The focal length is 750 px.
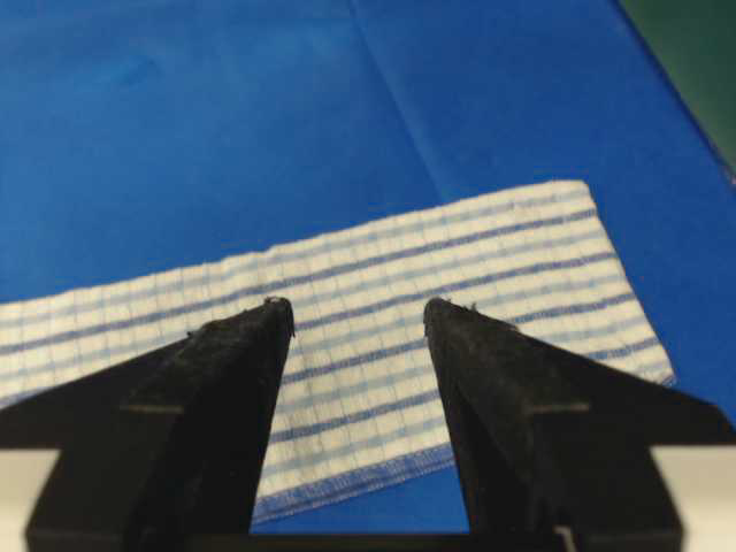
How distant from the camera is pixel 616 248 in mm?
409

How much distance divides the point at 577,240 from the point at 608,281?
0.094 feet

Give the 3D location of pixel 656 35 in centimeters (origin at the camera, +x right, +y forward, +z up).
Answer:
(19.6, 49.9, 16.8)

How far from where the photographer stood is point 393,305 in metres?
0.385

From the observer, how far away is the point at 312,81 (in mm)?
474

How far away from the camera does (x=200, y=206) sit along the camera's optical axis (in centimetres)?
42.1

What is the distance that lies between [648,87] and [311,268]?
253mm

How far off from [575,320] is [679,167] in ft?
0.438

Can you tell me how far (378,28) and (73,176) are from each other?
0.714 ft

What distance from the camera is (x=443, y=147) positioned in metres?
0.448

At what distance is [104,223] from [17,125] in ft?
0.325

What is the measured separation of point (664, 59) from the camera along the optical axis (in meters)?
0.487

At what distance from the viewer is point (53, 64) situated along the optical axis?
0.477 m

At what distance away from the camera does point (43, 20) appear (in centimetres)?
49.8

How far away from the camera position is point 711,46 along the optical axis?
0.495 metres

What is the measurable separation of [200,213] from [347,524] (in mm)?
191

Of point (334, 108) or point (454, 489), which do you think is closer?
point (454, 489)

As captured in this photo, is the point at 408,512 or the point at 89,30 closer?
the point at 408,512

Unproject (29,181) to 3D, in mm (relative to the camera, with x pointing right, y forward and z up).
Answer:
(-192, 430, 61)

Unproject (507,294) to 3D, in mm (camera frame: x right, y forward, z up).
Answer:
(75, 388, -4)
